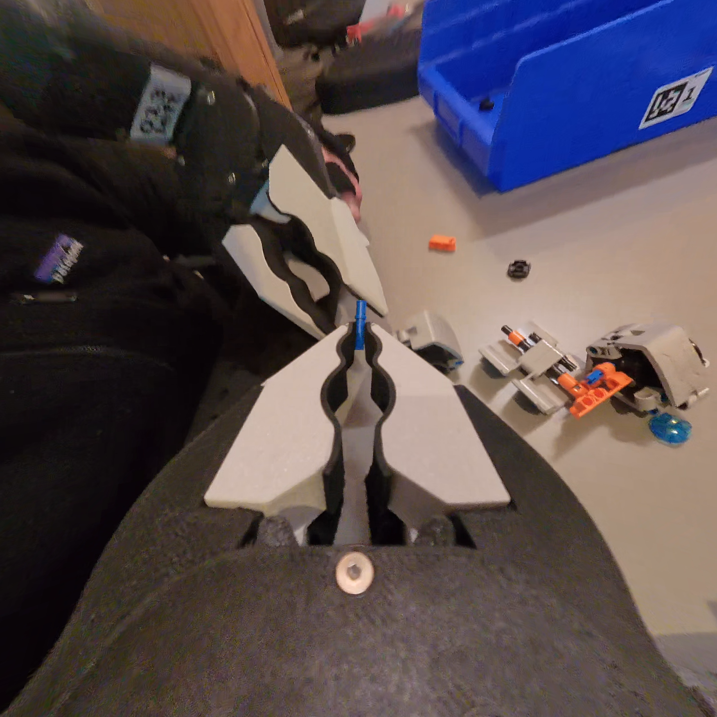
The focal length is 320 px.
Is pixel (x=539, y=337) at less than 300 mm from the camera? Answer yes or no.
Answer:
Yes.
How distant is pixel (x=350, y=691) from pixel (x=470, y=295)?
Answer:
246 mm.
What's the distance from my viewpoint to pixel (x=350, y=691)?
Answer:
39 mm.
Estimate the camera's range to pixel (x=430, y=198).
Answer:
319 mm.
Depth of pixel (x=668, y=456) from the viewer?
Answer:
164 mm.
How far does pixel (x=470, y=295) lie from the point of view of this shot?
Answer:
249 mm.
Does pixel (x=503, y=516) lie beyond 110 mm of the camera? Answer yes or no.
Answer:
No.
